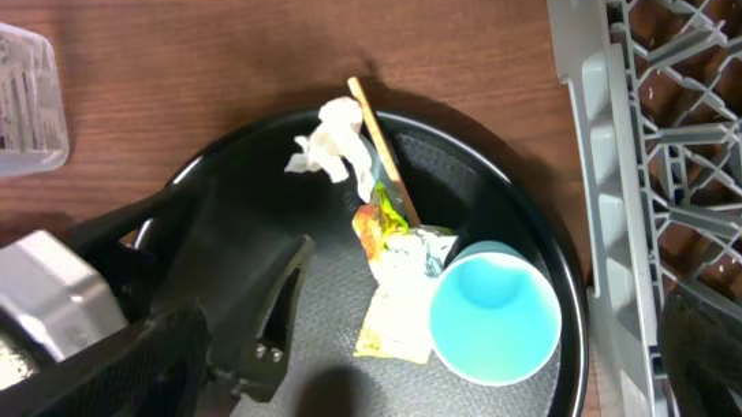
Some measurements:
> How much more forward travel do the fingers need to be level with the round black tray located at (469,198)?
Approximately 22.2 centimetres.
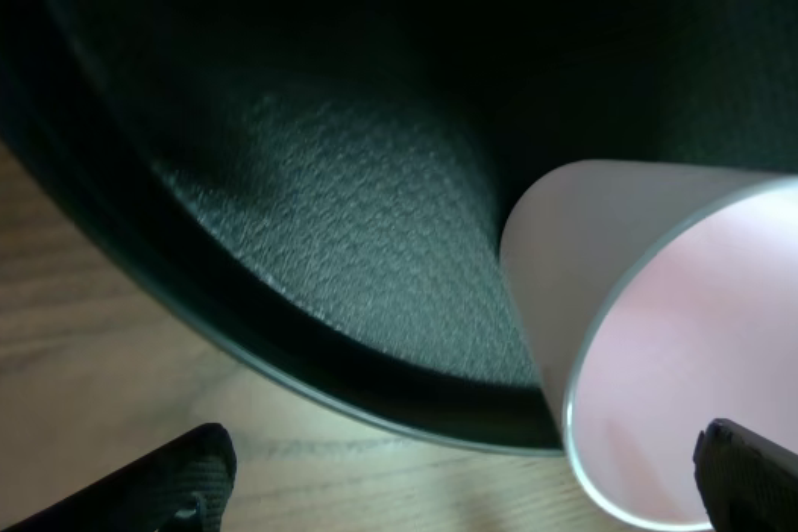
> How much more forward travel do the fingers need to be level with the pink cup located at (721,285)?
Approximately 5.1 centimetres.
